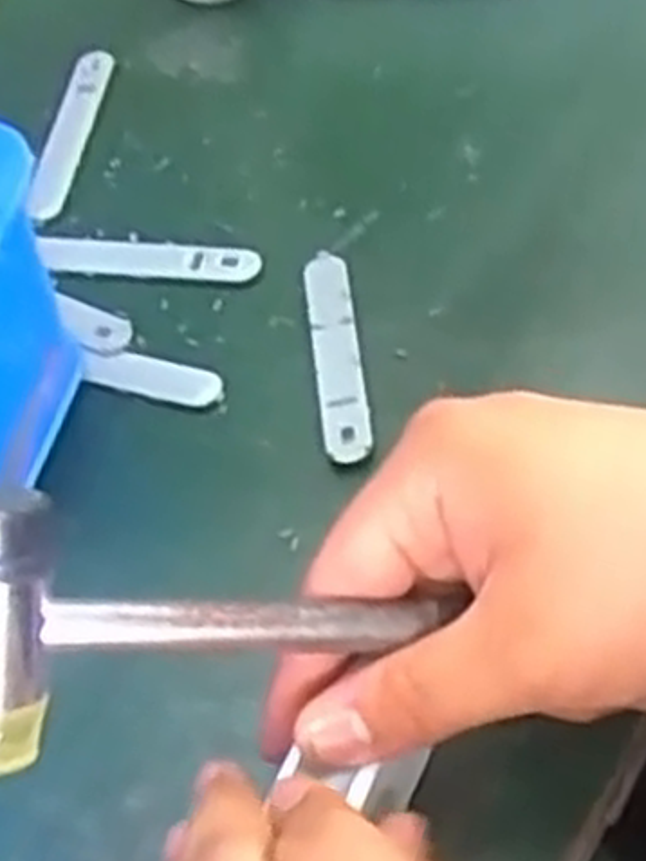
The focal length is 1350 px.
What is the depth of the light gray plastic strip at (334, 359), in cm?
45.3
